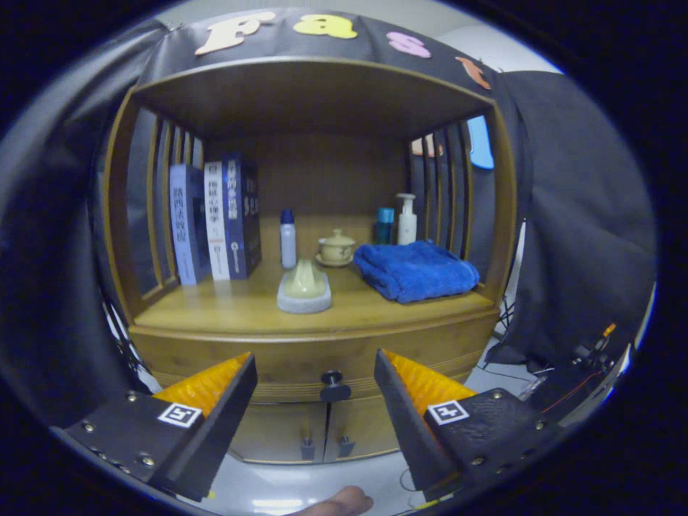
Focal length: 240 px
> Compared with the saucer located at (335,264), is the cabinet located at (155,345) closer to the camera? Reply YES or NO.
YES.
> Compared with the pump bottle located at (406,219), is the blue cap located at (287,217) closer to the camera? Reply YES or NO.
YES.
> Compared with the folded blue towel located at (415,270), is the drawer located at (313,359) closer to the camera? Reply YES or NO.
YES.
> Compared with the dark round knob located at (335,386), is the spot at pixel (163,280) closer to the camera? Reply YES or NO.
NO.
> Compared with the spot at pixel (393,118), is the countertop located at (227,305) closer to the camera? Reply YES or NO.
YES.
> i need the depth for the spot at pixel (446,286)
I'd say 33.3 cm.
